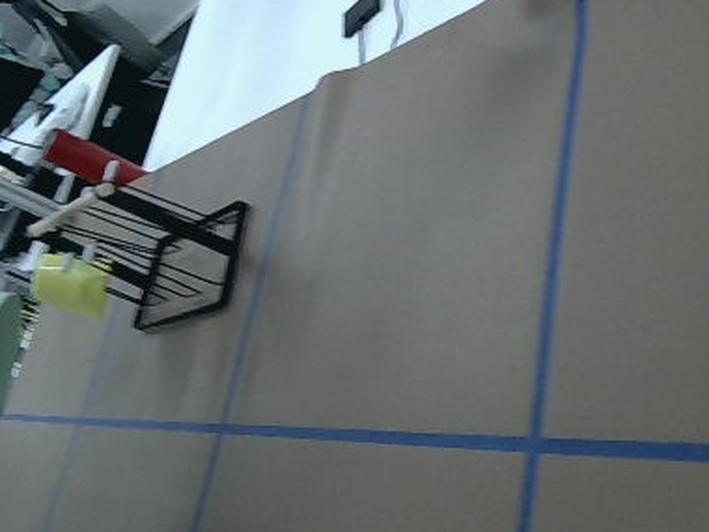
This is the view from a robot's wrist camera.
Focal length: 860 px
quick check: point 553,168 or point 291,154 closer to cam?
point 553,168
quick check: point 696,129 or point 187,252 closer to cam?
point 696,129
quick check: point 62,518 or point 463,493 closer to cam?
point 463,493
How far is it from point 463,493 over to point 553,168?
0.250 meters
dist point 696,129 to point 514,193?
0.151 meters
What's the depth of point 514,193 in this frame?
0.694 meters
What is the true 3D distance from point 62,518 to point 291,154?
0.554 meters
